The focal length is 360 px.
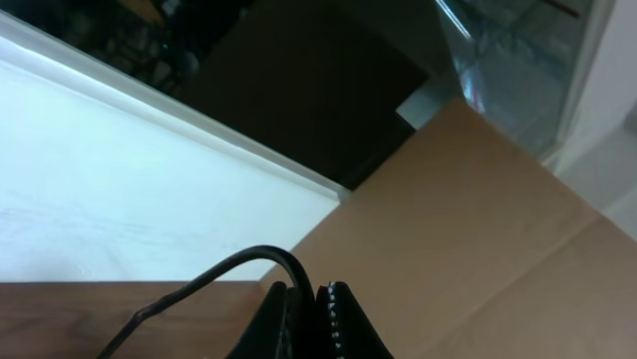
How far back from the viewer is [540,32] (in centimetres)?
292.1

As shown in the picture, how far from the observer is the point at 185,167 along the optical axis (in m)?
0.58

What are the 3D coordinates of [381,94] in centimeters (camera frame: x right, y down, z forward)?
(17.3, -23.7, 99.3)

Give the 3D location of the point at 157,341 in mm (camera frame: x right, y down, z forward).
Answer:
(-307, 310, 675)

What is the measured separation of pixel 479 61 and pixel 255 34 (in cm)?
269.5

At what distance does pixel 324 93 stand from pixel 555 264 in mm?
714

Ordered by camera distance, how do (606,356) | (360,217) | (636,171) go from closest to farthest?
(606,356) → (360,217) → (636,171)

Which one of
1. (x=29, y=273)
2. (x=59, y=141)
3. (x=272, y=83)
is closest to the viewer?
(x=59, y=141)

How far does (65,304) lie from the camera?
587mm

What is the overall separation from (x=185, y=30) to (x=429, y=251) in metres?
2.23

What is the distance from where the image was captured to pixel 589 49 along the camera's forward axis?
4.222 feet

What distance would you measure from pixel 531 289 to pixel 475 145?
33.8cm

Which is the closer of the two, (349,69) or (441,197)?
(441,197)

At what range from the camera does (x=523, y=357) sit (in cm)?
74.3

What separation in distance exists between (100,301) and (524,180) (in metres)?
0.90

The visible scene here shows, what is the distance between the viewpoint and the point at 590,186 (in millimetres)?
3016

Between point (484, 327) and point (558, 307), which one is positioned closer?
point (558, 307)

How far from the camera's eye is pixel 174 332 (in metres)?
0.72

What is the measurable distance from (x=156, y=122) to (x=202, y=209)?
238 mm

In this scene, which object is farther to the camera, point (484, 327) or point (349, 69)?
point (349, 69)

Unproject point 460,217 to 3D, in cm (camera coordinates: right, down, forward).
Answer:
(33.6, 9.0, 85.3)

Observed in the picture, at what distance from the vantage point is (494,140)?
84.9cm

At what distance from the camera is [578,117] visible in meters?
1.91
